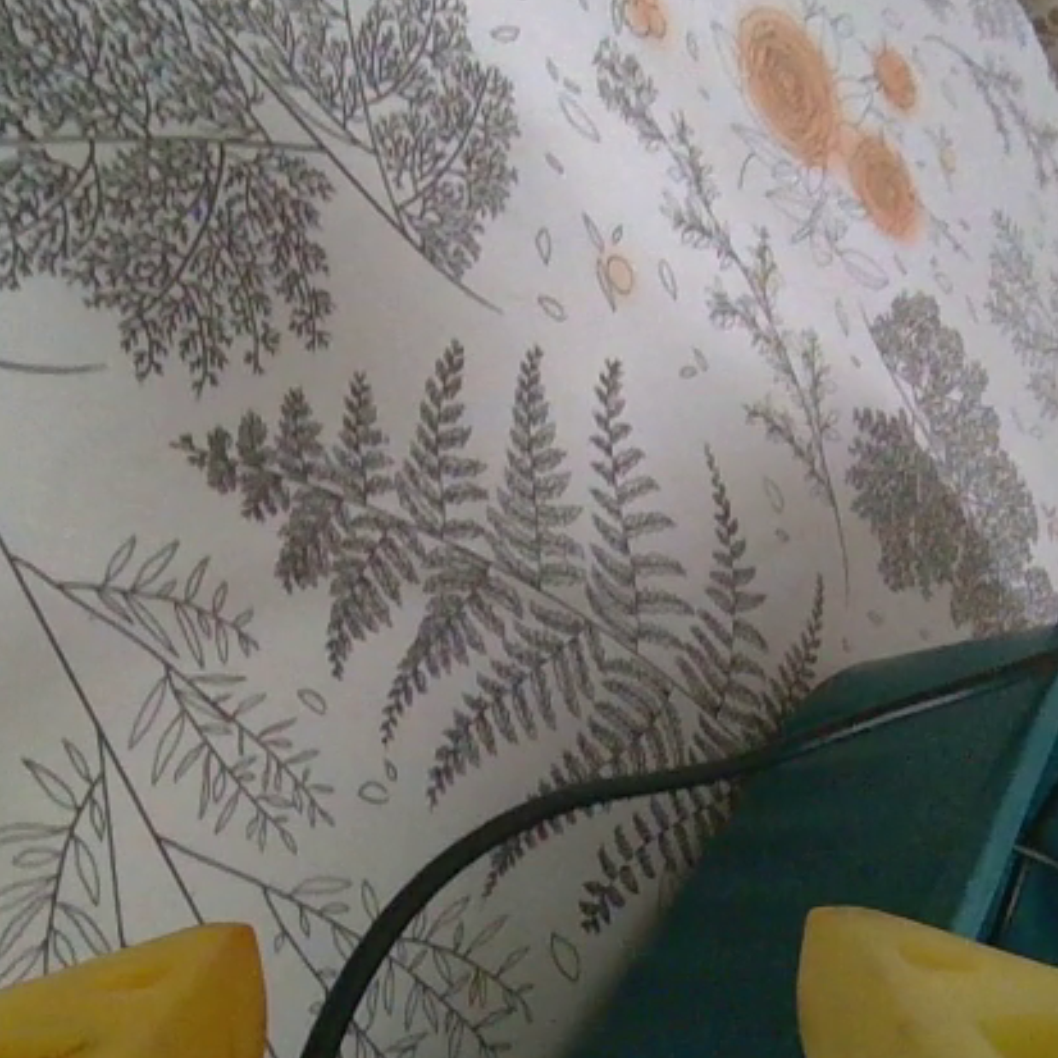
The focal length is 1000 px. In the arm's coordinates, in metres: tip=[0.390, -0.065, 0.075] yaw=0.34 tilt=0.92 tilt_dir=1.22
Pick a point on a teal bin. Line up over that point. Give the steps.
Teal bin: at (838, 831)
Spot straight below the gripper: (265, 921)
Offset right in the image ≈ 0.076 m
Offset up in the image ≈ 0.011 m
Image right, in the arm's axes = (cos(yaw), sin(yaw)) = (cos(0.34), sin(0.34)) = (0.943, 0.333)
Image up, in the arm's axes = (-sin(yaw), cos(yaw)) = (-0.333, 0.943)
Move = offset right × image right + offset up × image up = 0.076 × (0.943, 0.333) + 0.011 × (-0.333, 0.943) = (0.068, 0.036) m
Target = tip + move = (0.390, -0.065) + (0.068, 0.036) = (0.458, -0.029) m
Length of the move = √(0.068² + 0.036²) = 0.077 m
Already lined up (within 0.02 m)? 0.077 ≥ 0.02, so no
